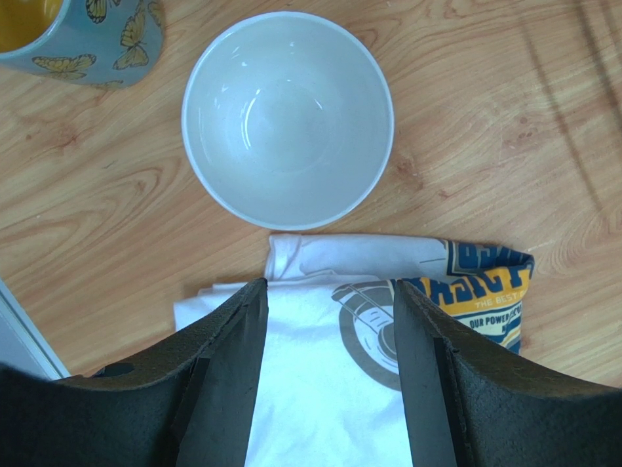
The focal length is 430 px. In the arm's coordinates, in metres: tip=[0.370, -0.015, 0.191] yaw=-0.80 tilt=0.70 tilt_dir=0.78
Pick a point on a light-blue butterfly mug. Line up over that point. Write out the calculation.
Light-blue butterfly mug: pixel (55, 34)
Spot straight below the gripper: (335, 223)
Error right in the picture ~ -0.128 m
Error up in the picture ~ 0.103 m
Picture right, in the arm's axes = (cos(yaw), sin(yaw)) = (cos(-0.80), sin(-0.80)) = (0.697, -0.717)
Picture up, in the arm's axes = (-sin(yaw), cos(yaw)) = (0.717, 0.697)
Move = error right * picture right + error up * picture up = -0.128 * (0.697, -0.717) + 0.103 * (0.717, 0.697) = (-0.015, 0.164) m
New position = tip + move = (0.370, -0.015) + (-0.015, 0.164) = (0.355, 0.149) m
Distance to move = sqrt((-0.015)**2 + 0.164**2) = 0.165 m
Lined up already (within 0.02 m)? 0.165 >= 0.02, so no
